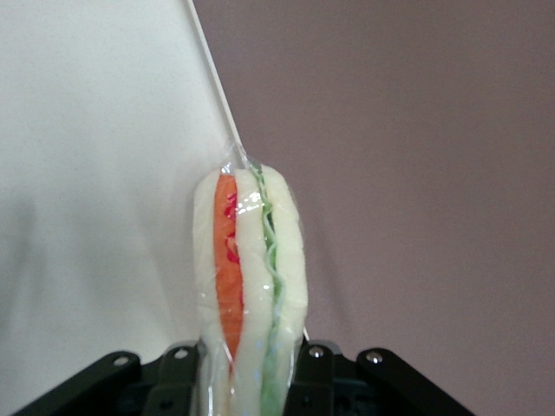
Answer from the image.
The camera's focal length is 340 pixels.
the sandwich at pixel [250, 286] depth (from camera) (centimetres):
12.3
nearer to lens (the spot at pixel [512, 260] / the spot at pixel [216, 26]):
spot at pixel [216, 26]
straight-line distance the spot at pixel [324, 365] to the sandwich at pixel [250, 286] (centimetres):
3.8
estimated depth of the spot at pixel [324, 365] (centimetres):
10.1
